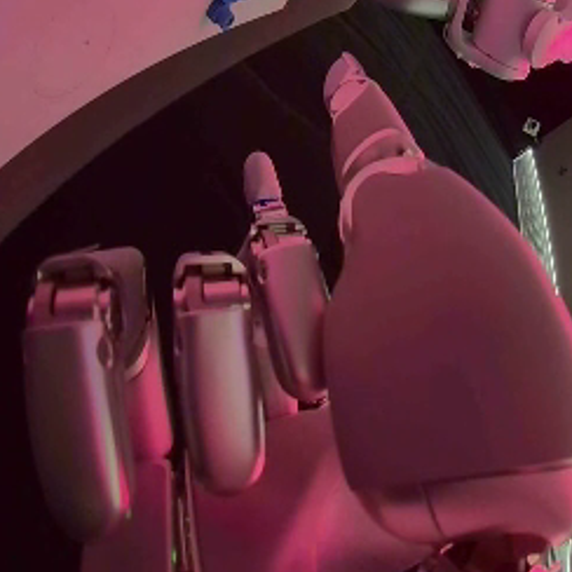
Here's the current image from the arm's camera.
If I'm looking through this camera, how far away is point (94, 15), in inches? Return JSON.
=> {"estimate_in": 5.7}
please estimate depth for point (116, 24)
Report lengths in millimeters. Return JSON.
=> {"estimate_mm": 166}
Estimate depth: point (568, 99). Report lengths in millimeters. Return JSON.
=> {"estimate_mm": 1720}
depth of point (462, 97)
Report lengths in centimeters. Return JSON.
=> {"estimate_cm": 195.7}
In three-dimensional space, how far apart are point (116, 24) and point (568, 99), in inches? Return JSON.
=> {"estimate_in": 122.1}
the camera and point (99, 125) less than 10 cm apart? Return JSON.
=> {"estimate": false}
